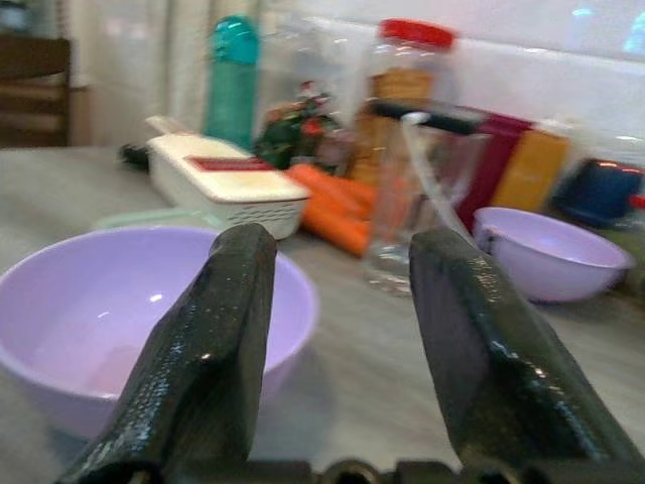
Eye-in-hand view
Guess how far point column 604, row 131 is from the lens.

48.8 cm

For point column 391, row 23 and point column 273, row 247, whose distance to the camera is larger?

Point column 391, row 23

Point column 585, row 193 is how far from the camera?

44.6 cm

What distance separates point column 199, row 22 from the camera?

82.3 cm

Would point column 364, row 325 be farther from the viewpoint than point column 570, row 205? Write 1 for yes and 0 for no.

0

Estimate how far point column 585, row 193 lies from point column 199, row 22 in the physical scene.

76.3 cm

